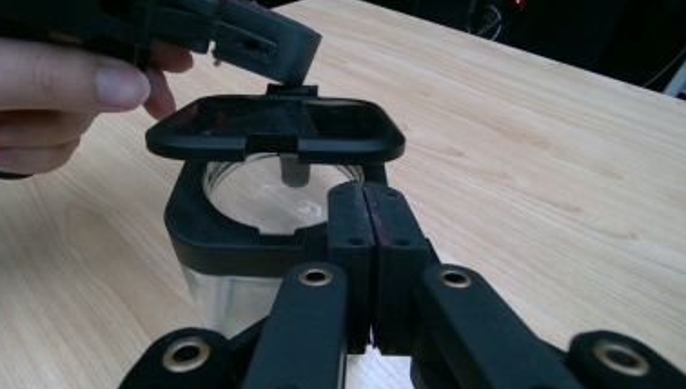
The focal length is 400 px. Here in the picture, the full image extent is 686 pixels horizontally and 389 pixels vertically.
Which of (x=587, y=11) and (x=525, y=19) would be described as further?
(x=525, y=19)

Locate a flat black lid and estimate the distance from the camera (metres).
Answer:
(276, 129), 0.138 metres

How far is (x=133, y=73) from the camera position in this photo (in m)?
0.14

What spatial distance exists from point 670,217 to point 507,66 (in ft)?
0.74

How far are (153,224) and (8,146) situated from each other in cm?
8.8

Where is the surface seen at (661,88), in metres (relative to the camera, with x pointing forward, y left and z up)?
(1.343, -1.055, 0.352)

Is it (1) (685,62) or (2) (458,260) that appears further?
(1) (685,62)

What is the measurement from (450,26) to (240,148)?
1.52 m

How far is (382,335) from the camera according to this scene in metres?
0.08

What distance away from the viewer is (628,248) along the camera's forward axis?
0.24m

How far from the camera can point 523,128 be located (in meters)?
0.33

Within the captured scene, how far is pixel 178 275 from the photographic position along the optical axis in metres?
0.20

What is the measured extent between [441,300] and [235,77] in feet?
1.16

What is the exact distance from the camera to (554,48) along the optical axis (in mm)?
1471

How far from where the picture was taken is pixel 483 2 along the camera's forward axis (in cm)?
161.2

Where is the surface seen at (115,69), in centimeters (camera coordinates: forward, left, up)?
(13.3, 7.9, 4.3)

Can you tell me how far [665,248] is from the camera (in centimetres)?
23.9

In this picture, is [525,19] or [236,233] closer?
[236,233]
